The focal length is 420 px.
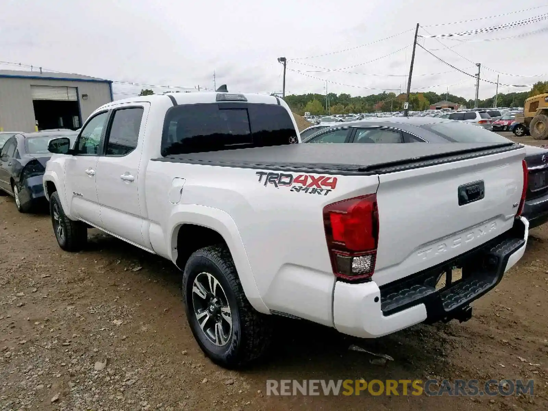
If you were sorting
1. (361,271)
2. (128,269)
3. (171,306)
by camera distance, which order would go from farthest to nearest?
1. (128,269)
2. (171,306)
3. (361,271)

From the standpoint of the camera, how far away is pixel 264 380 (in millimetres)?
2855

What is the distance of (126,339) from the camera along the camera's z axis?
345 cm

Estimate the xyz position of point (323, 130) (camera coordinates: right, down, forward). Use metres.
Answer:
(0.86, -1.28, 7.14)

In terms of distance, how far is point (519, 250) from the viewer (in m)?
3.01

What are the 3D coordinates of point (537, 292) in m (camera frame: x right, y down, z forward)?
(2.64, 0.87, 4.16)

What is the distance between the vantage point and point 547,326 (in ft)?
11.5

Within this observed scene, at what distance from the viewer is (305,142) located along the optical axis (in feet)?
23.7

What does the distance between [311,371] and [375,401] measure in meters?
0.50

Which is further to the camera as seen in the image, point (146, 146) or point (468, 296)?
point (146, 146)

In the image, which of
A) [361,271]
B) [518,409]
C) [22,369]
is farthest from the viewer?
[22,369]

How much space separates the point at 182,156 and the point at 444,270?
2.14 meters

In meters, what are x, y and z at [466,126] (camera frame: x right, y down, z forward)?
(2.96, -1.21, 6.38)

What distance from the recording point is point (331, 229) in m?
2.07

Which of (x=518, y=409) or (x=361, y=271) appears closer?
(x=361, y=271)

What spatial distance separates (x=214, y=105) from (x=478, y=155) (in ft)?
7.72

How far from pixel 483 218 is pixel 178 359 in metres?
2.39

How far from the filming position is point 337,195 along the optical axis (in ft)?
6.70

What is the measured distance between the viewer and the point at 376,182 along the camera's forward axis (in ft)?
6.64

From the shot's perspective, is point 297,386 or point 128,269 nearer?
point 297,386

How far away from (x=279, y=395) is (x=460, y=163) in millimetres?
1846

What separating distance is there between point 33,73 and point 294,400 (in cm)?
3331

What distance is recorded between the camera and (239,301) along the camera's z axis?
2.65 m
